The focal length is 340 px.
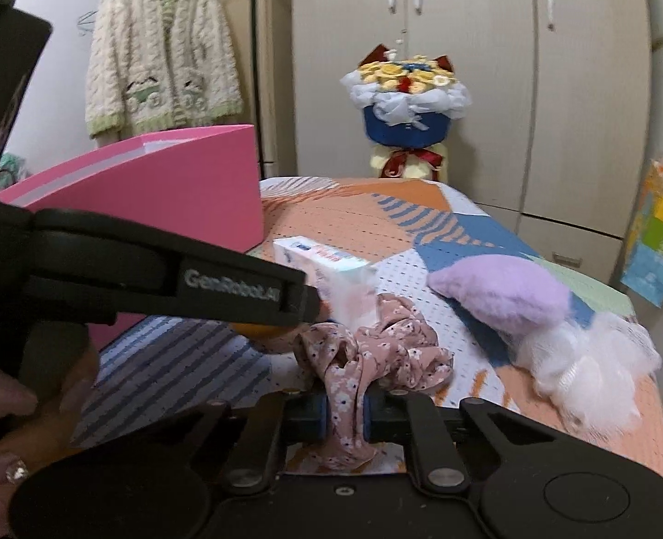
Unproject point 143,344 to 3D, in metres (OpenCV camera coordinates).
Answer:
(-0.126, 0.047, 0.201)

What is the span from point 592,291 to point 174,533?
343 mm

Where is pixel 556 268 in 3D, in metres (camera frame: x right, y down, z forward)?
(0.220, -0.006, 0.285)

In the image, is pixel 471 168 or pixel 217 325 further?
pixel 471 168

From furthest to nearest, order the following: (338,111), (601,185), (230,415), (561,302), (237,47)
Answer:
(237,47) > (338,111) > (601,185) > (561,302) > (230,415)

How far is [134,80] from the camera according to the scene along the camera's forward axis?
2.679ft

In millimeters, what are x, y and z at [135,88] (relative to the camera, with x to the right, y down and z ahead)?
(-605, -573, 828)

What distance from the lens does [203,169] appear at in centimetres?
23.9

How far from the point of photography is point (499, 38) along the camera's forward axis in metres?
0.670

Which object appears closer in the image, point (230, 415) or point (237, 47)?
point (230, 415)

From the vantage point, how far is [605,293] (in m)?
0.253

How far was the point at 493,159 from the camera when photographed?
838 mm

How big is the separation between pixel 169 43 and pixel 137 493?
1.255m

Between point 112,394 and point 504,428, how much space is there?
0.197 m

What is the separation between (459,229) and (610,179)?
0.722 m

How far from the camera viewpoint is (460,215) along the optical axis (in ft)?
1.345

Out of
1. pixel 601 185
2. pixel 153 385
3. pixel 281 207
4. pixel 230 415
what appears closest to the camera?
pixel 230 415

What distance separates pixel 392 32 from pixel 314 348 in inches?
38.26

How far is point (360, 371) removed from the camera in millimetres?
114

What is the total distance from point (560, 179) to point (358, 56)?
2.167ft

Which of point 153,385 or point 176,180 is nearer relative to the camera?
point 153,385

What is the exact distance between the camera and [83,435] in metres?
0.133

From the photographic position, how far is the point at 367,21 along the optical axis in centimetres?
78.8
